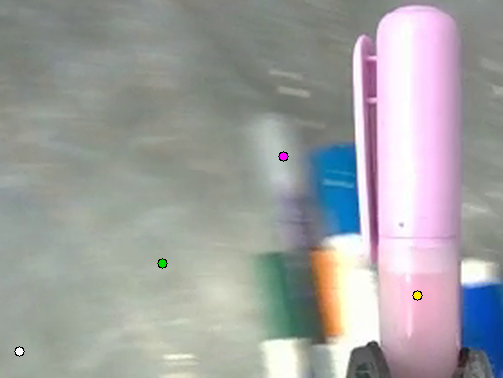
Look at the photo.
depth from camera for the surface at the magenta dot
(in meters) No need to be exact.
~0.28 m

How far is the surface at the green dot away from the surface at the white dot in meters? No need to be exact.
~0.06 m

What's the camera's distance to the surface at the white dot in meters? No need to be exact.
~0.31 m

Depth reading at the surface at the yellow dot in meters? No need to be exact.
~0.13 m

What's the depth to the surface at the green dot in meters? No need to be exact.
~0.30 m

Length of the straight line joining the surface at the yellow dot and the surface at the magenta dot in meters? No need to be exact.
~0.15 m

